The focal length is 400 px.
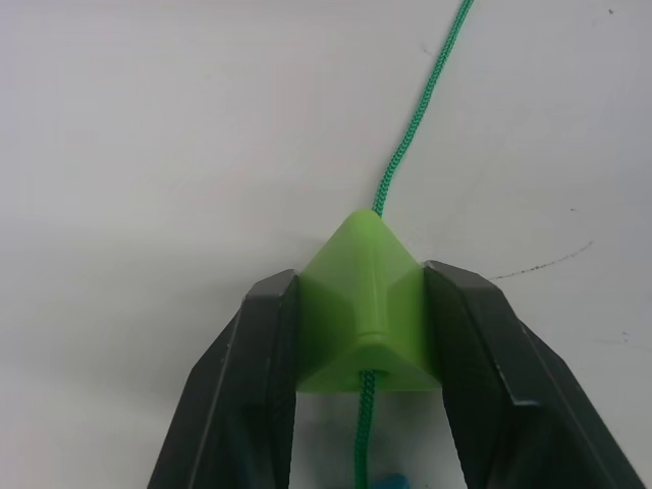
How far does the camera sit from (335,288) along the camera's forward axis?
0.268ft

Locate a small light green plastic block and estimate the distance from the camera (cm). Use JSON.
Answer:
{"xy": [366, 321], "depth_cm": 7.1}

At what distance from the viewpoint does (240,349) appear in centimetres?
6.4

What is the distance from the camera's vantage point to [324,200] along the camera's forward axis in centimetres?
11.6

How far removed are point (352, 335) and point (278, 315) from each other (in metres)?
0.014

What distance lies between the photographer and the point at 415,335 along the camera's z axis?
0.078m

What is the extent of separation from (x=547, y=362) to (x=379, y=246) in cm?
3.5

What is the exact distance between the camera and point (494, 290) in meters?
0.074

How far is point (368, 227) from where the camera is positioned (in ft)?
0.277

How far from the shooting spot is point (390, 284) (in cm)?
7.7

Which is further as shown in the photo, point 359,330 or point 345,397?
point 345,397

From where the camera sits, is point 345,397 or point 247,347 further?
point 345,397

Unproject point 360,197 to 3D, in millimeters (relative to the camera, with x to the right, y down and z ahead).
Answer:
(10, -13, 115)

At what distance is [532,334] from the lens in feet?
0.216

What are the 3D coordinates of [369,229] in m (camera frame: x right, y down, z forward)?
(0.009, -0.003, 0.084)

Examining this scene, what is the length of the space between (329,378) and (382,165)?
6.4 centimetres

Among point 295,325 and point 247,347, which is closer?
point 247,347

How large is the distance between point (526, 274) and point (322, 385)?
0.065 m
